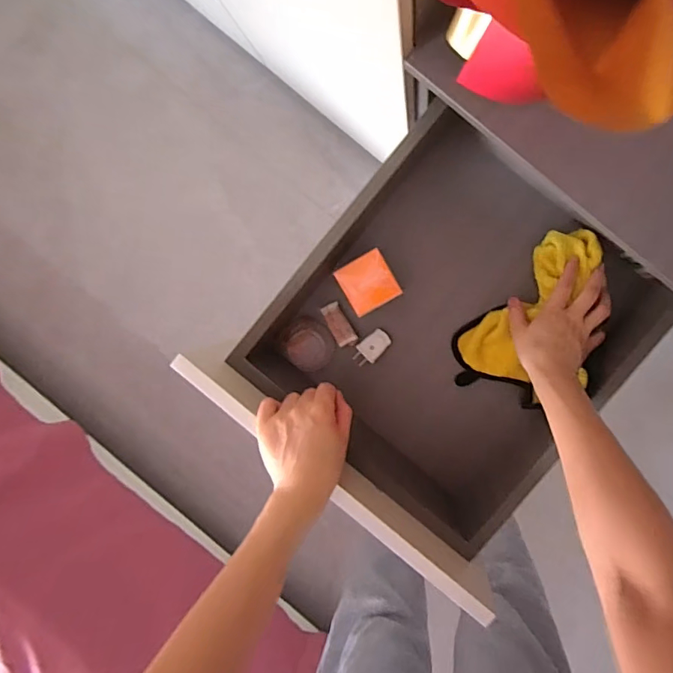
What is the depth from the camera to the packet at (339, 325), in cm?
62.8
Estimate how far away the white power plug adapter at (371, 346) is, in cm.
63.2
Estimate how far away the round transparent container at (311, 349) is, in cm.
62.4
